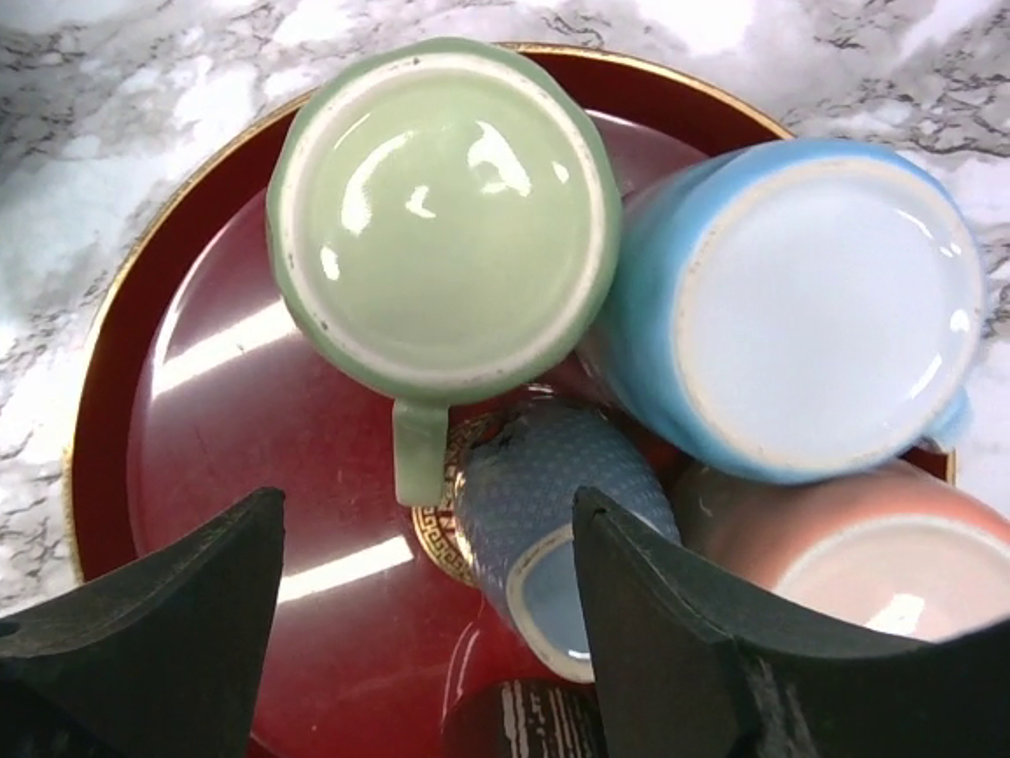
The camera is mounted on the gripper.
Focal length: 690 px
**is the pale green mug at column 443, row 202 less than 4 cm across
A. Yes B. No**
B

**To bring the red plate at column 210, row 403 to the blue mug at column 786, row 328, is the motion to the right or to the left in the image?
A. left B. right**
B

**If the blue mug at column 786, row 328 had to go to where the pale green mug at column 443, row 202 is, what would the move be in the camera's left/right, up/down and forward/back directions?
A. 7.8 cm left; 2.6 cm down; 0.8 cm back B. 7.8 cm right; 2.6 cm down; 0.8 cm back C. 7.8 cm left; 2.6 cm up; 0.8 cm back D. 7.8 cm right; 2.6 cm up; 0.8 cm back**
C

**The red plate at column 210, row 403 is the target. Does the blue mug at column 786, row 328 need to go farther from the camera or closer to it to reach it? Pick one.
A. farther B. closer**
A

